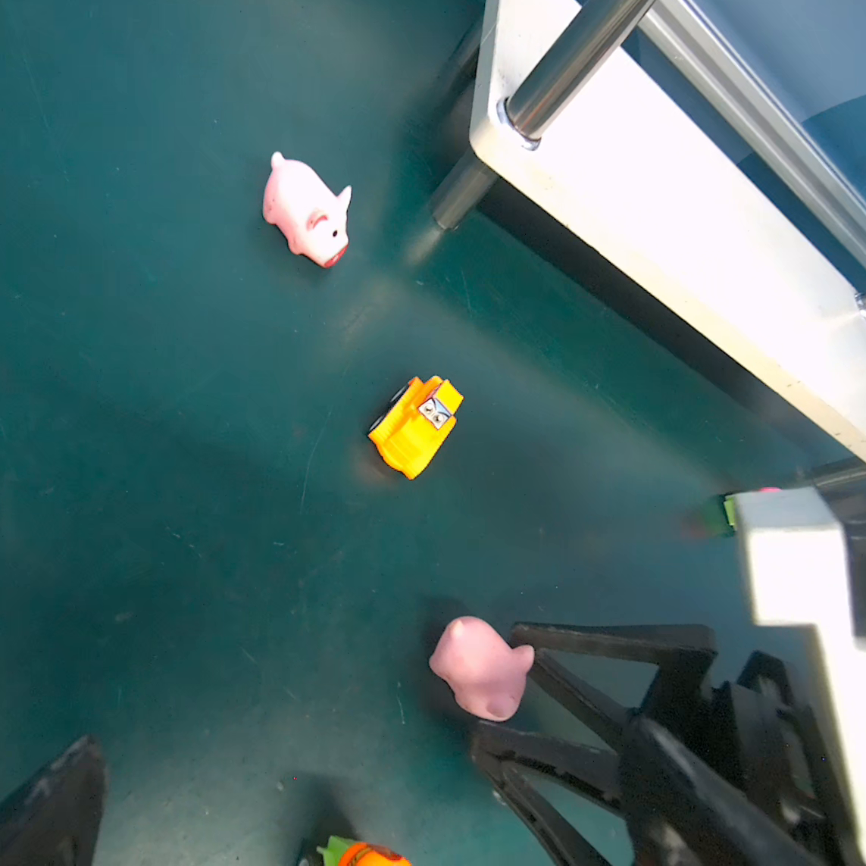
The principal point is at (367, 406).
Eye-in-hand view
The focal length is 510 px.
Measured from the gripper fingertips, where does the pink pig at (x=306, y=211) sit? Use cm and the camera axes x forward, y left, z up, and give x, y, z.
[14.0, 2.3, 15.8]

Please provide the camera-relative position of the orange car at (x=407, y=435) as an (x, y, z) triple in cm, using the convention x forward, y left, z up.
[22.6, -2.2, 1.0]

